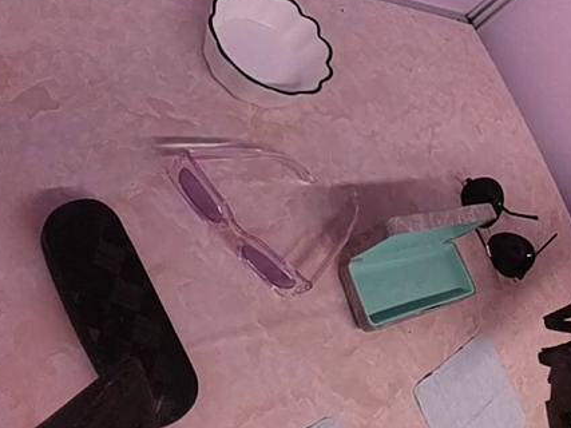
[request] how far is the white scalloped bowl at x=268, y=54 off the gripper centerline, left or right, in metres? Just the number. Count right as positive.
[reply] -0.082
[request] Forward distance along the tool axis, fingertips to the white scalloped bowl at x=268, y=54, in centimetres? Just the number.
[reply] 43.0
